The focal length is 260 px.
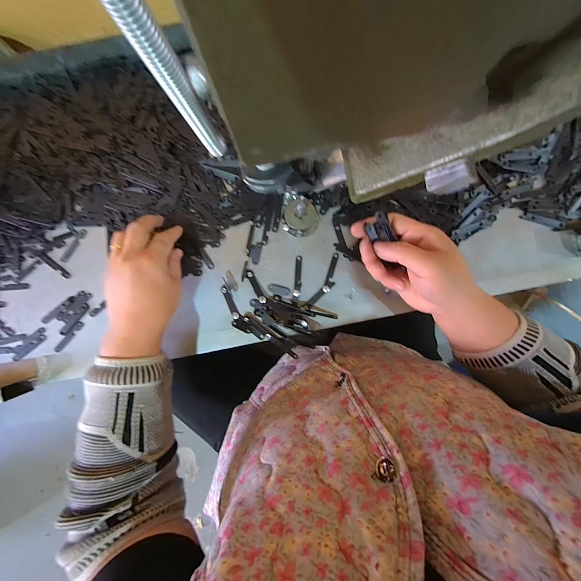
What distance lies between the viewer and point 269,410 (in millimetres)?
303

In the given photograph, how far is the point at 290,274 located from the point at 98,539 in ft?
1.034

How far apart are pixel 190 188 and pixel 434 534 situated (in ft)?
1.321

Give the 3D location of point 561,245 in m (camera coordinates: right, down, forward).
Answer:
(0.363, -0.060, 0.341)

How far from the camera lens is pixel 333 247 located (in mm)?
339

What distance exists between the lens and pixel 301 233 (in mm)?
338

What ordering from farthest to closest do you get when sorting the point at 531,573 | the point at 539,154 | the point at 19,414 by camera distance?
the point at 19,414 > the point at 539,154 > the point at 531,573

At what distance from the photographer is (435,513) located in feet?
0.560

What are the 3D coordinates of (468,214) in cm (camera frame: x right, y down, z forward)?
(22.8, -9.8, 32.7)

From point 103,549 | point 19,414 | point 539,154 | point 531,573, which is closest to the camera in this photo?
point 531,573

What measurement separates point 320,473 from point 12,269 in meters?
0.457

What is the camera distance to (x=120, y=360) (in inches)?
10.14

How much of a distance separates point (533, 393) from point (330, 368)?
8.46 inches

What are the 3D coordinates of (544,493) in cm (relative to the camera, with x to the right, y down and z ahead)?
(15.1, 12.1, 15.2)

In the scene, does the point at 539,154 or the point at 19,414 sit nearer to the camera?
the point at 539,154

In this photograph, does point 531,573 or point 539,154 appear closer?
point 531,573

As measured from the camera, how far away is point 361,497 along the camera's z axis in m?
0.182

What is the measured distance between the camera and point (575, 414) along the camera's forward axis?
0.815 feet

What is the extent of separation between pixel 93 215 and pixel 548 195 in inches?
23.84

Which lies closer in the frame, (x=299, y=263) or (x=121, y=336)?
(x=121, y=336)

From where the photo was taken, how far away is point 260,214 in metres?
0.336

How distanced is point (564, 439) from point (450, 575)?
11.6 centimetres

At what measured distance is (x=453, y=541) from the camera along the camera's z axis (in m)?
0.158
